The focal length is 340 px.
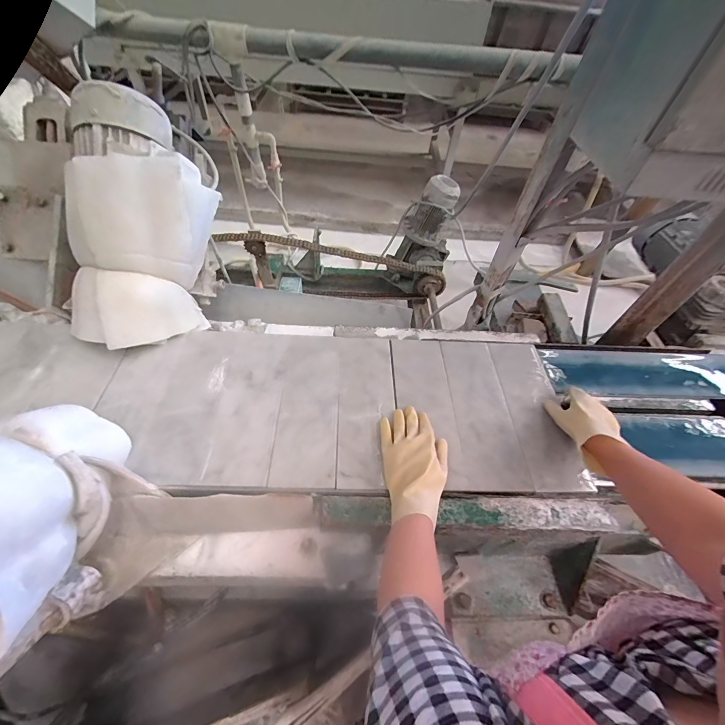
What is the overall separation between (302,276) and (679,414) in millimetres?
1517

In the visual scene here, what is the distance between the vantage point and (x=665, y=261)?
0.973 meters

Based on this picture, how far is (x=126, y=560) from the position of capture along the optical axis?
48.9cm

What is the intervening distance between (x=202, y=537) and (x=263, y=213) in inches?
88.21

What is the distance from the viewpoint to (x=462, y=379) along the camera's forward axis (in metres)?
0.654

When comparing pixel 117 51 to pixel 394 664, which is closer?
pixel 394 664

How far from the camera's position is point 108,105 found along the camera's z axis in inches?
22.22

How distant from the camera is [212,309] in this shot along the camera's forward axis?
2.828 feet

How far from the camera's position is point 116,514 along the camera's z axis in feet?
1.657

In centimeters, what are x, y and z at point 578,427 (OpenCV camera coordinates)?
(32.3, 9.7, 50.8)

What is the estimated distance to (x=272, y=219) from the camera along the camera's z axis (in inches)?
91.91

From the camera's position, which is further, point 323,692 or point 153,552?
point 153,552

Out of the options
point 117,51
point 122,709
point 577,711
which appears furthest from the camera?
point 117,51

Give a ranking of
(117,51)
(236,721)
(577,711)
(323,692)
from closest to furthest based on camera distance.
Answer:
(577,711) → (323,692) → (236,721) → (117,51)

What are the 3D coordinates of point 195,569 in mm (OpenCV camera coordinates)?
(-244, 302, 494)

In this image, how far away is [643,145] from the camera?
1.105ft

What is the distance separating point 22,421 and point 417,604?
520mm

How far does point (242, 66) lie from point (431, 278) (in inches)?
45.03

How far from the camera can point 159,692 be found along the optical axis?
2.962ft

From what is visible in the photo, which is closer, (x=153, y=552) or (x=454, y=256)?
(x=153, y=552)

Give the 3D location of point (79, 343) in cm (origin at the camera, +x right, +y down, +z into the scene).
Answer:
(-52.5, -3.5, 63.0)

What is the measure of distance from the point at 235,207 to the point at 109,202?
6.315 feet

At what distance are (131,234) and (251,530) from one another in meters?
0.531
